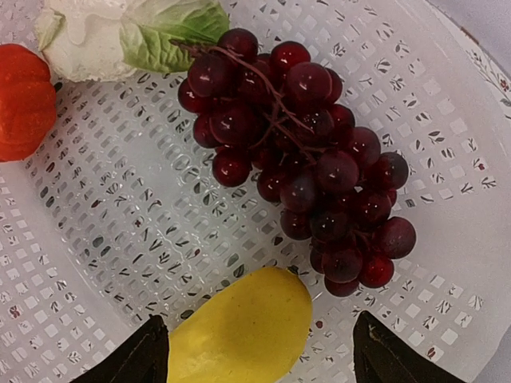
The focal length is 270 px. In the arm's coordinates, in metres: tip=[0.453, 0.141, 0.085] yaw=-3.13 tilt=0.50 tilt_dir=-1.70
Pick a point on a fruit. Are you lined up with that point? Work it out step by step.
Fruit: pixel (263, 310)
Spot straight below the gripper: (256, 306)
Offset right in the picture ≈ 0.004 m
Offset up in the picture ≈ -0.002 m
Picture right, in the arm's axes = (cos(yaw), sin(yaw)) = (cos(-3.13), sin(-3.13)) = (-1.000, -0.012)
Picture up, in the arm's axes = (-sin(yaw), cos(yaw)) = (0.012, -1.000)
Move = offset right × picture right + offset up × picture up = 0.004 × (-1.000, -0.012) + (-0.002) × (0.012, -1.000) = (-0.004, 0.002) m
Target = tip + move = (0.453, 0.141) + (-0.004, 0.002) = (0.449, 0.143) m
Distance to move = √((-0.004)² + 0.002²) = 0.004 m
Lined up (within 0.02 m)? 0.004 < 0.02, so yes
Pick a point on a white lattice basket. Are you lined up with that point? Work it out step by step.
White lattice basket: pixel (121, 231)
Spot straight below the gripper: (256, 306)
Offset right in the picture ≈ -0.087 m
Offset up in the picture ≈ 0.030 m
Picture right, in the arm's axes = (cos(yaw), sin(yaw)) = (cos(-3.13), sin(-3.13)) = (-1.000, -0.012)
Picture up, in the arm's axes = (-sin(yaw), cos(yaw)) = (0.012, -1.000)
Move = offset right × picture right + offset up × picture up = -0.087 × (-1.000, -0.012) + 0.030 × (0.012, -1.000) = (0.087, -0.029) m
Target = tip + move = (0.453, 0.141) + (0.087, -0.029) = (0.540, 0.112) m
Distance to move = √(0.087² + (-0.029)²) = 0.092 m
Lined up (within 0.02 m)? 0.092 ≥ 0.02, so no
